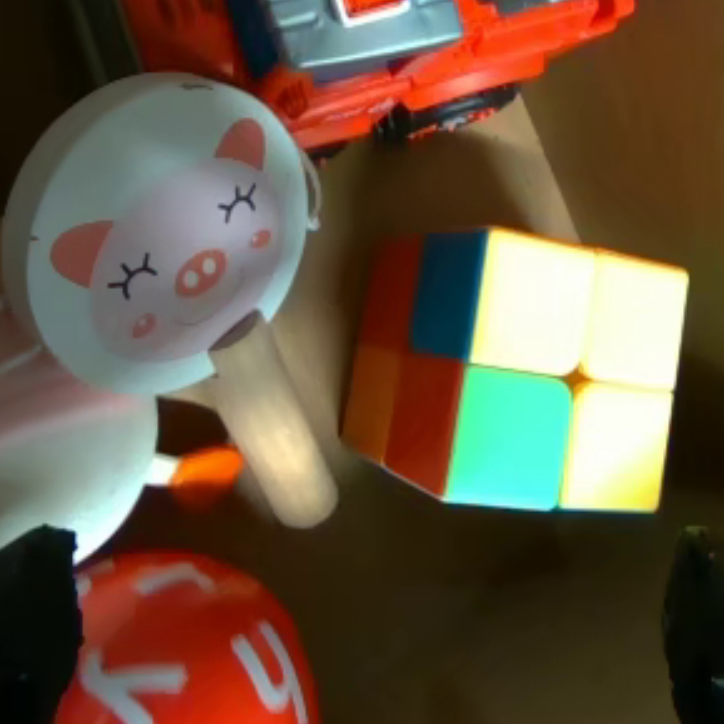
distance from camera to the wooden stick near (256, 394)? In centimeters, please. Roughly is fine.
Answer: 18
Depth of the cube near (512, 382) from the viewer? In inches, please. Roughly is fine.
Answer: 6
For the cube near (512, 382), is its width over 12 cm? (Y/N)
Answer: N
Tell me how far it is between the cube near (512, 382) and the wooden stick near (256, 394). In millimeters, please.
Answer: 60
